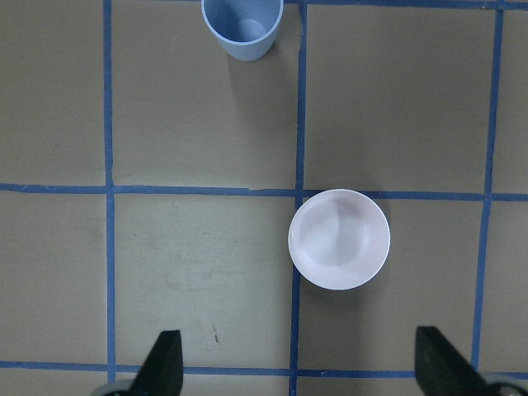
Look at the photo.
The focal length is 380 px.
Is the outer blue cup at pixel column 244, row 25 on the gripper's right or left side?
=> left
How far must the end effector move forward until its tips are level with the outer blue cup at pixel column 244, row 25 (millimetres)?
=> approximately 331 millimetres
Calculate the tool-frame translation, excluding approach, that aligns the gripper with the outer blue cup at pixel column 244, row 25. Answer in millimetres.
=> left: 39 millimetres; up: 237 millimetres
